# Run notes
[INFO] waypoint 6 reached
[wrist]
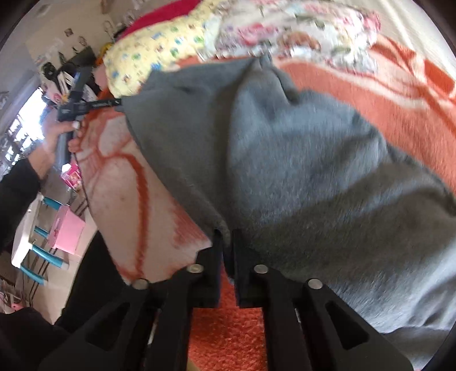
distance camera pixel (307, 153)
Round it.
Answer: 13 centimetres
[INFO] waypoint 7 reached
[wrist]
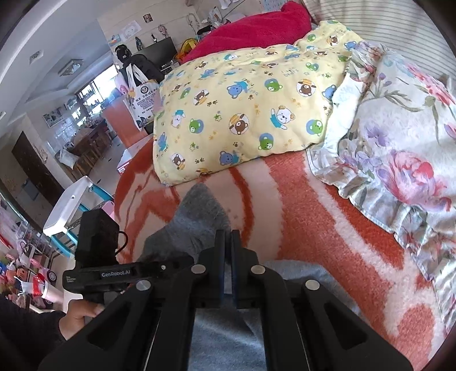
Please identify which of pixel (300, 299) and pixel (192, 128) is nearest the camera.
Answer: Pixel (300, 299)
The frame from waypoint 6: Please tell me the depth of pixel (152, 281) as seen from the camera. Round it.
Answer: 15 centimetres
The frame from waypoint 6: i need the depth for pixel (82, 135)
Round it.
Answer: 47 centimetres
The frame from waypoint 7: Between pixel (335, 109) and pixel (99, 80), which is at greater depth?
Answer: Pixel (99, 80)
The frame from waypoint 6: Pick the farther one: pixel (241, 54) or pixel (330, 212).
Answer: Pixel (241, 54)
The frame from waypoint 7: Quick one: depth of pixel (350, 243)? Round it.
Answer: 17 centimetres
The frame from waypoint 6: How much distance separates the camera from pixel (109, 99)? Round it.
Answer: 27 centimetres
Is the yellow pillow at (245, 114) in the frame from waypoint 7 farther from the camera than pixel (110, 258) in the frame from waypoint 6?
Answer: Yes
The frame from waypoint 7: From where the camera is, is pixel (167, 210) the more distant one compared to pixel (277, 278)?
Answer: Yes
